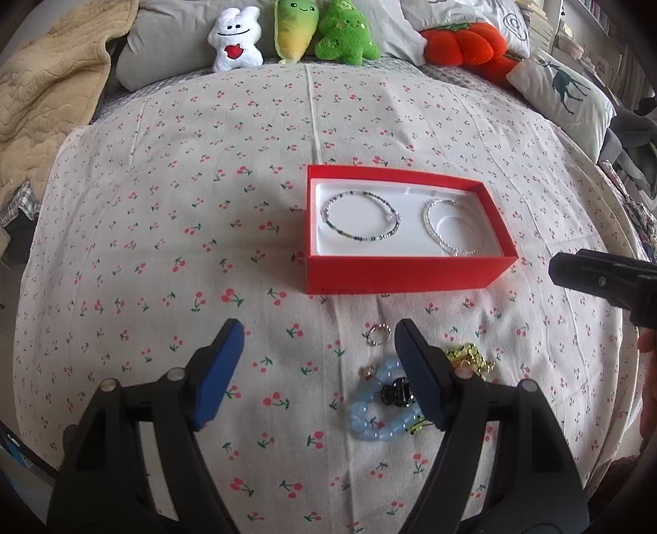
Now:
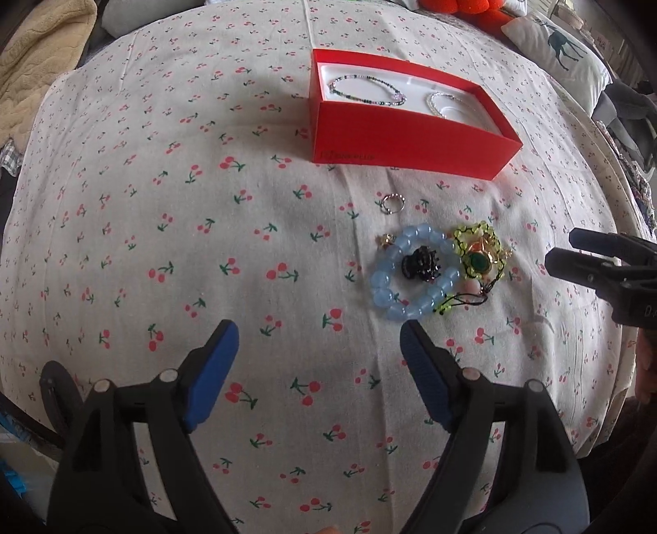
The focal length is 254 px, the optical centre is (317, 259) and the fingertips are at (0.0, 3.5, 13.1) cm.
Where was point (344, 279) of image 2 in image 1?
[328, 408]
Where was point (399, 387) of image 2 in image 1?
[366, 489]
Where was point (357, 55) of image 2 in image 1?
[353, 169]
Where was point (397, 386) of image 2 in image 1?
[364, 489]
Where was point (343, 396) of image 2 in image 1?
[319, 494]
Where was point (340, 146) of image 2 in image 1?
[331, 284]
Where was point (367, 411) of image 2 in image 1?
[338, 505]
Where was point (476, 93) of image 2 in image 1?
[478, 191]
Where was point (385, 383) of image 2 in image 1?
[355, 487]
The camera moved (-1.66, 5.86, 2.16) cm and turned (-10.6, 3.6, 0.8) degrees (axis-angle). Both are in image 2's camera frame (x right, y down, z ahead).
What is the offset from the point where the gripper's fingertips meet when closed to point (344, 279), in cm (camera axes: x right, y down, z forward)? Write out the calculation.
In image 1: (328, 408)
Lens distortion: too large to triangulate
Estimated depth ≈ 14.1 cm
Right of the camera = (x - centre x) × depth / focal length = (344 - 317) × 14.1 / 254 = 1.5 cm
Down from the camera = (y - centre y) × depth / focal length = (279 - 259) × 14.1 / 254 = 1.1 cm
From the fingertips = (right, down, depth) - fingertips = (1.5, 1.1, 14.1) - (0.0, 3.5, 13.1) = (1.5, -2.4, 1.0) cm
Between the fingers? no
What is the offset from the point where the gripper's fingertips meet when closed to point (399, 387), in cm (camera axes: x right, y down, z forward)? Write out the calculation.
In image 1: (366, 489)
Lens distortion: too large to triangulate
Estimated depth ≈ 11.6 cm
Right of the camera ≈ 4.3 cm
Down from the camera ≈ 6.7 cm
From the fingertips = (right, down, depth) - fingertips = (4.3, 6.7, 11.6) - (0.0, 3.5, 13.1) = (4.3, 3.2, -1.5) cm
Between the fingers? no
